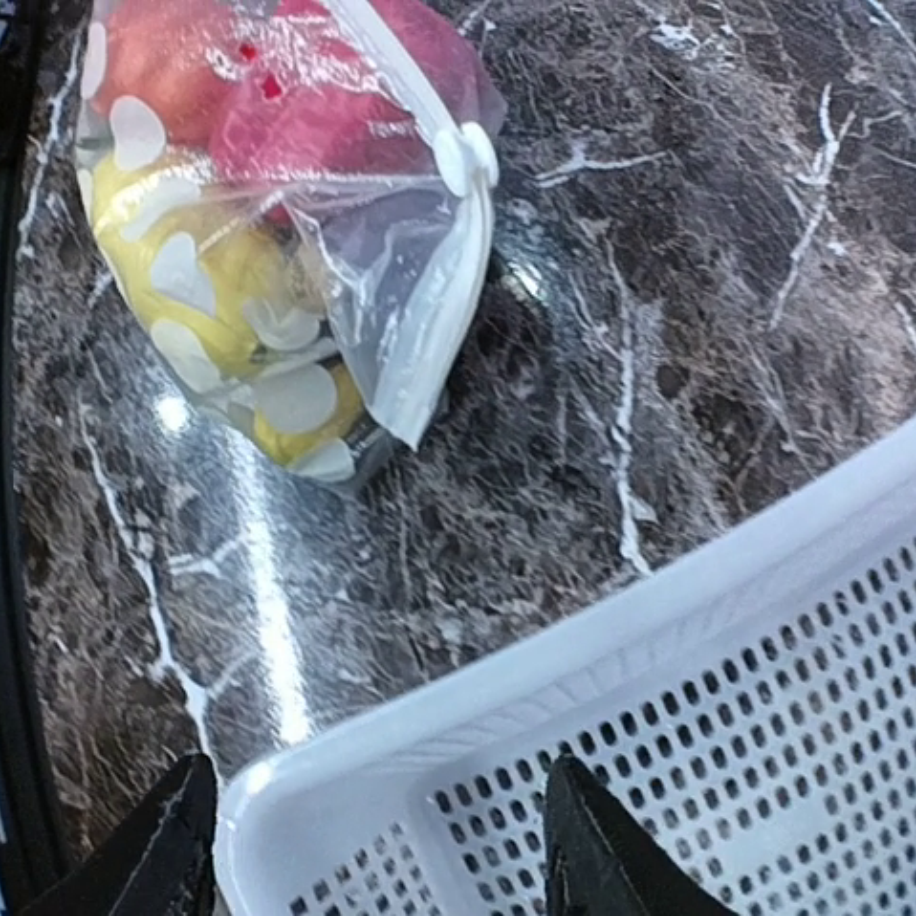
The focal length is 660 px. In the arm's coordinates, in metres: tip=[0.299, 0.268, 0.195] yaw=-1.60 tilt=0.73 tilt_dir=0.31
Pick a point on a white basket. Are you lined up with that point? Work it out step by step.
White basket: at (788, 700)
Going straight down, the gripper lands at: (463, 716)
Error right in the image: about 0.123 m
Error up in the image: about -0.017 m (measured parallel to the ground, though from here the point appears above the landing spot)
Image right, in the arm's axes = (cos(yaw), sin(yaw)) = (cos(-1.60), sin(-1.60)) = (-0.029, -1.000)
Image up, in the arm's axes = (-sin(yaw), cos(yaw)) = (1.000, -0.029)
Move = error right * image right + error up * image up = 0.123 * (-0.029, -1.000) + (-0.017) * (1.000, -0.029) = (-0.021, -0.123) m
Goal = tip + move = (0.299, 0.268) + (-0.021, -0.123) = (0.278, 0.145) m
Distance to move = sqrt((-0.021)^2 + (-0.123)^2) = 0.125 m
Lined up (within 0.02 m)? 0.125 >= 0.02, so no
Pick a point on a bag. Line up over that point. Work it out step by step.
Bag: at (287, 165)
Going straight down, the gripper lands at: (463, 716)
Error right in the image: about -0.041 m
Error up in the image: about 0.154 m
Image right, in the arm's axes = (cos(yaw), sin(yaw)) = (cos(-1.60), sin(-1.60)) = (-0.029, -1.000)
Image up, in the arm's axes = (-sin(yaw), cos(yaw)) = (1.000, -0.029)
Move = error right * image right + error up * image up = -0.041 * (-0.029, -1.000) + 0.154 * (1.000, -0.029) = (0.155, 0.037) m
Goal = tip + move = (0.299, 0.268) + (0.155, 0.037) = (0.454, 0.305) m
Distance to move = sqrt(0.155^2 + 0.037^2) = 0.159 m
Already lined up (within 0.02 m)? 0.159 >= 0.02, so no
